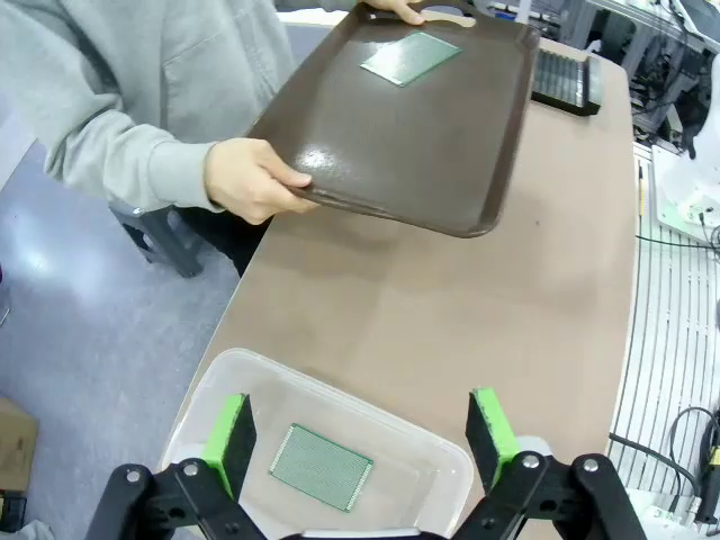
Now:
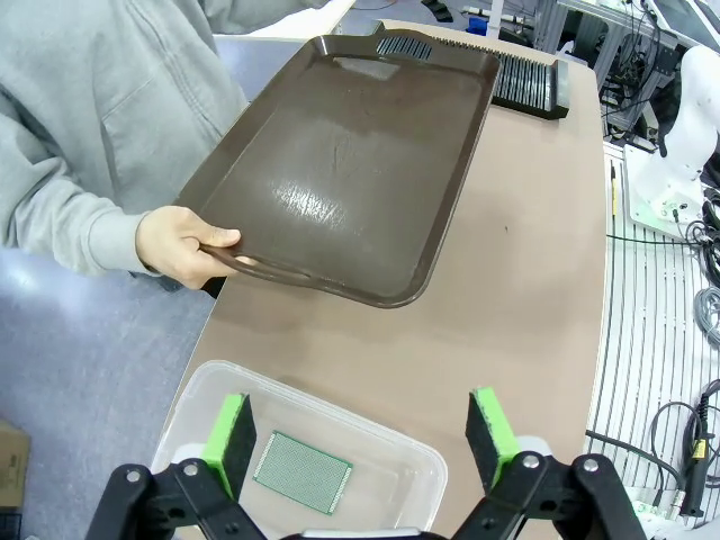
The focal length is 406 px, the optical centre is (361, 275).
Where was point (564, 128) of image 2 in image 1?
[595, 125]
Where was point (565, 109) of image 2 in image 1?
[597, 106]
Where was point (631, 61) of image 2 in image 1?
[656, 63]
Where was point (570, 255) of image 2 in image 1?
[600, 254]
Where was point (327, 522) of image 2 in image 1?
[340, 520]
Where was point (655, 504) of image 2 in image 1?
[671, 510]
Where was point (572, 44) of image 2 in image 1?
[599, 43]
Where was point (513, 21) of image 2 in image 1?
[540, 19]
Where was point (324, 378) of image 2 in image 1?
[347, 370]
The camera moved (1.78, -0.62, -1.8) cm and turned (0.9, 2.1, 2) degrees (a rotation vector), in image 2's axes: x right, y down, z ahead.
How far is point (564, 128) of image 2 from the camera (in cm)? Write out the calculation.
Same point in image 1: (595, 125)
Lens distortion: too large to triangulate
Estimated depth ≈ 73.0 cm
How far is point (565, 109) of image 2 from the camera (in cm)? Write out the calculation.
Same point in image 1: (597, 106)
Lens distortion: too large to triangulate
Estimated depth ≈ 69.9 cm
